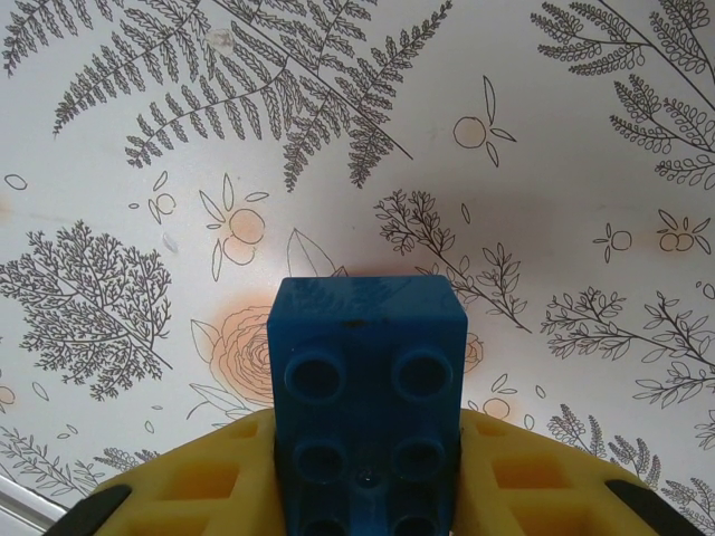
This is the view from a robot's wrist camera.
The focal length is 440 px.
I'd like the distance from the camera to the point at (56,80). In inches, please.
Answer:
4.6 inches
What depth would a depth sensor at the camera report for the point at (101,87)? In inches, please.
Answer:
4.6 inches
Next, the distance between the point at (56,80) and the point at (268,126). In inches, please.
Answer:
2.3 inches
